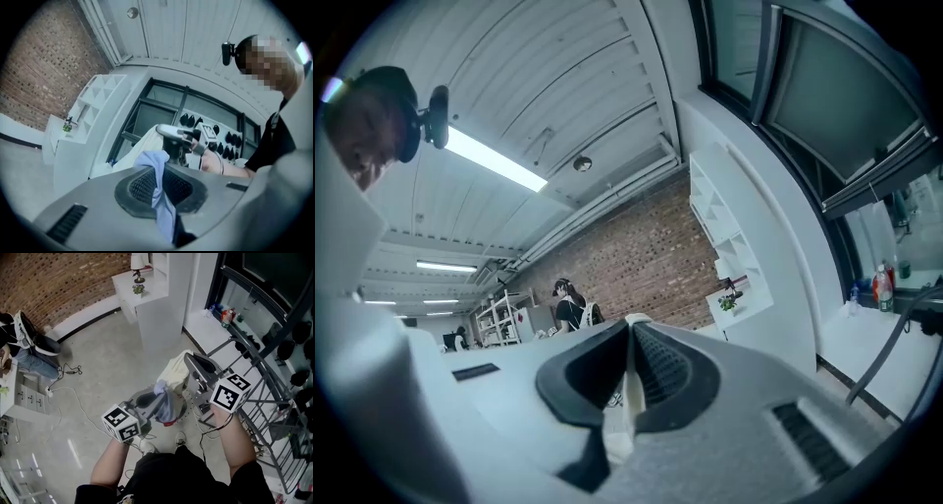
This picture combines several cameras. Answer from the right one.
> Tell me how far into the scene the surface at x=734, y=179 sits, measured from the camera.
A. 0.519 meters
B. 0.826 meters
B. 0.826 meters
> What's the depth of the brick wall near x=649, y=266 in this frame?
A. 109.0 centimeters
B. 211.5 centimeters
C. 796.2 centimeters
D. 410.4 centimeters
B. 211.5 centimeters
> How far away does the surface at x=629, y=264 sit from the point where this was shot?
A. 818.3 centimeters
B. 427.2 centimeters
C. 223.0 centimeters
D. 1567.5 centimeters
C. 223.0 centimeters
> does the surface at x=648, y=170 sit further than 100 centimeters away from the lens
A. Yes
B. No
A. Yes
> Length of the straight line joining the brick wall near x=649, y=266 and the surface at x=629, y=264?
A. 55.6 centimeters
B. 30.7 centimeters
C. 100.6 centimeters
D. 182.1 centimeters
B. 30.7 centimeters
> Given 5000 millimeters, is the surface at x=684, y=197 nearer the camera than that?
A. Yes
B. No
A. Yes
